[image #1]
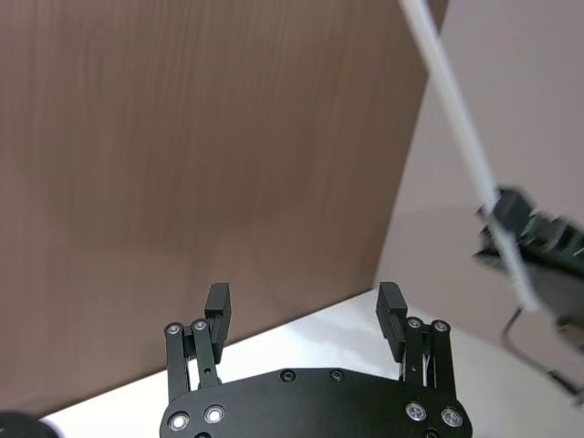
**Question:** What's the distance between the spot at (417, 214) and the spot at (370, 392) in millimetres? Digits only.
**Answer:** 753

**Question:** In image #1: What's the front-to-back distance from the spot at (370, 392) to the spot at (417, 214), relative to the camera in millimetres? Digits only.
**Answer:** 702

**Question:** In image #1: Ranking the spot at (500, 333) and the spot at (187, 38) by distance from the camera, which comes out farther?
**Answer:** spot at (500, 333)

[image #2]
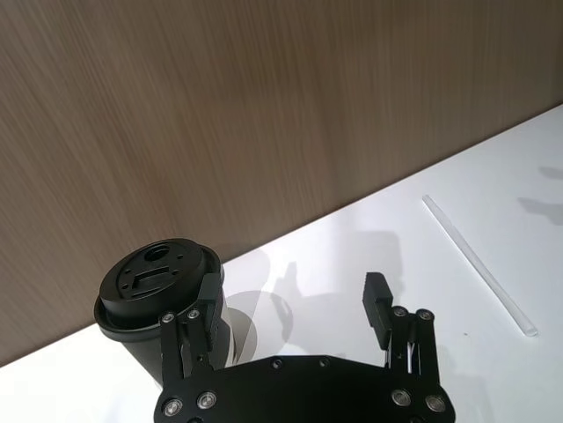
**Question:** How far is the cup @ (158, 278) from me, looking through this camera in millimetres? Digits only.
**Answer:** 222

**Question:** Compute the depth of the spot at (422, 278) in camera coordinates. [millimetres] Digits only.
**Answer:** 297

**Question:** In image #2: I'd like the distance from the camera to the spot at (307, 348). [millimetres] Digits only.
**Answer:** 255

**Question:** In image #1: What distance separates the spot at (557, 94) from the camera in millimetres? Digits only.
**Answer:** 605

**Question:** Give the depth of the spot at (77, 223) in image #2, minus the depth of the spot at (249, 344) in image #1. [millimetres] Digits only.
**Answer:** -232

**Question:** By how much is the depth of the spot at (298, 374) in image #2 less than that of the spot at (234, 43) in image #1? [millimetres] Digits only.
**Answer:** 286

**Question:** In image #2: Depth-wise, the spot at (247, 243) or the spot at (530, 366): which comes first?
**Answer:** spot at (530, 366)

